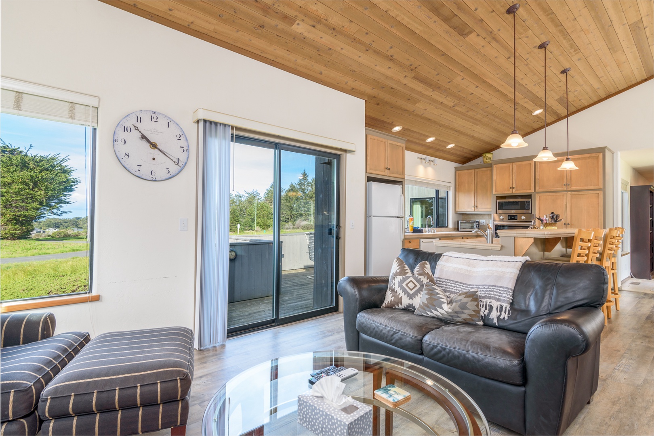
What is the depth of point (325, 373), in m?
1.63
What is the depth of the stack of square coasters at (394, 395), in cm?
146.1
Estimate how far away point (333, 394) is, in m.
1.28
